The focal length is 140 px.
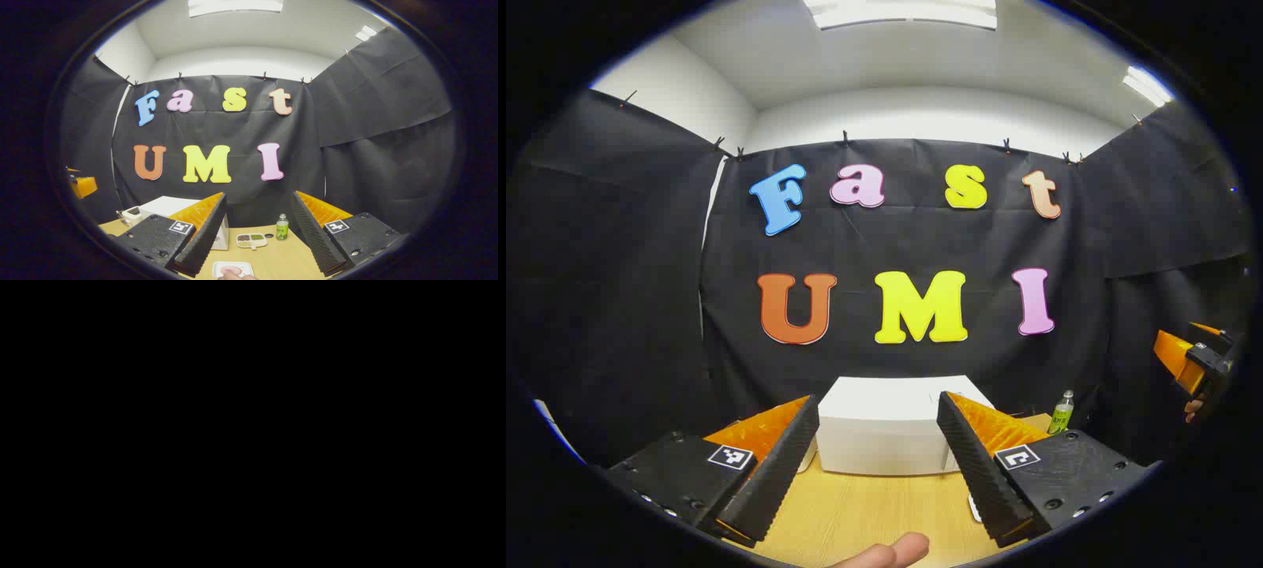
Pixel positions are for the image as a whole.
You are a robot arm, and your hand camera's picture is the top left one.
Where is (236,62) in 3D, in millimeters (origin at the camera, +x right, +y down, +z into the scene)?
(-164, -1080, 1349)

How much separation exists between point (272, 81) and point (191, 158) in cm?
104.1

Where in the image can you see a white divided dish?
(251, 239)

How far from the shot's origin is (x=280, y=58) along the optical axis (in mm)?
1517

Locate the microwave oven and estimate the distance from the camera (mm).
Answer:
[167,207], 494 mm

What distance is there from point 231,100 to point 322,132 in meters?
0.791

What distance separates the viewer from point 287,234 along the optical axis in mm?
500

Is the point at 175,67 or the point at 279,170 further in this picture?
the point at 175,67

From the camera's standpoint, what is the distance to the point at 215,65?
4.288ft

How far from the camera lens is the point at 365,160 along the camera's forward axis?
0.536 meters

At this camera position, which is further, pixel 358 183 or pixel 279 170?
pixel 279 170

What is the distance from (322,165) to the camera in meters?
0.894

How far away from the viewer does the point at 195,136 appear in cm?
91.6

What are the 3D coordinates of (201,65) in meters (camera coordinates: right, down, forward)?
(-0.605, -1.051, 1.309)

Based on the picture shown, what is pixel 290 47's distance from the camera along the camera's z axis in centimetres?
167.3

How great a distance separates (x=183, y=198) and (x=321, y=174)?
1060 mm

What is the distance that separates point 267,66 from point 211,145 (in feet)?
4.320

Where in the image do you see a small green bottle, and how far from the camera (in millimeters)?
[282,227], 500 millimeters

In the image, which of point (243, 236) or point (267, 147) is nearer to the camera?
point (243, 236)

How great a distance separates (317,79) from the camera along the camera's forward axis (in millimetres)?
992

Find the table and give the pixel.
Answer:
(286, 254)
